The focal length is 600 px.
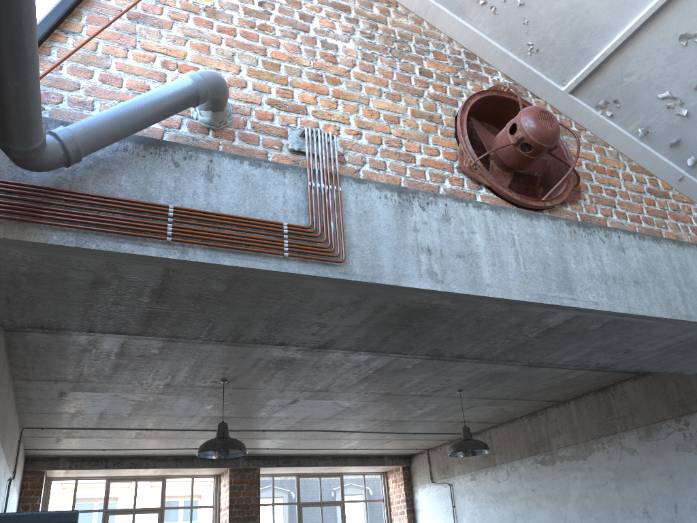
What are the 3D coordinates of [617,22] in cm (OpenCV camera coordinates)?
(186, -165, 417)

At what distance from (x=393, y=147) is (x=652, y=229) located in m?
2.24

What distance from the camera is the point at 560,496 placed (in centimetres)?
827

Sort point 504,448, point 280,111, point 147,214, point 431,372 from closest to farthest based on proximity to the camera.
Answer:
point 147,214 → point 280,111 → point 431,372 → point 504,448

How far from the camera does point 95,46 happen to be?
3283 millimetres

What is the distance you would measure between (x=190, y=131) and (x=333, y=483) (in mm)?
10142

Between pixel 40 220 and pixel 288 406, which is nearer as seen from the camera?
pixel 40 220

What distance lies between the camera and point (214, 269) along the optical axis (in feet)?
9.66

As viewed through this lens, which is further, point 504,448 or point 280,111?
point 504,448

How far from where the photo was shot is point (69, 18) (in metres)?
3.29

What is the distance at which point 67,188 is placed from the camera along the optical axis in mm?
2753

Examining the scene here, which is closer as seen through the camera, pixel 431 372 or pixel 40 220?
pixel 40 220

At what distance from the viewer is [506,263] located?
12.1 ft

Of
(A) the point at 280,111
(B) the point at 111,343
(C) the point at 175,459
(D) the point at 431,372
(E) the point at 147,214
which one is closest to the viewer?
(E) the point at 147,214

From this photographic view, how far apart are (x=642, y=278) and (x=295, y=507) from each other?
918cm

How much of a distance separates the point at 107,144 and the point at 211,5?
149cm

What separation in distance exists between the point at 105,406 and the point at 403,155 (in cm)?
501

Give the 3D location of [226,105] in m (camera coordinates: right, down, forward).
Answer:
(-0.70, -0.89, 3.45)

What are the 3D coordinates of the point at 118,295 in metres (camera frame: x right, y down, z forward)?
(-1.19, 0.18, 3.14)

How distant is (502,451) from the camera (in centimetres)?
948

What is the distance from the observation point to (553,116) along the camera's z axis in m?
4.13

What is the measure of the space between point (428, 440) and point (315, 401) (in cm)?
385

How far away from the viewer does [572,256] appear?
13.0 ft
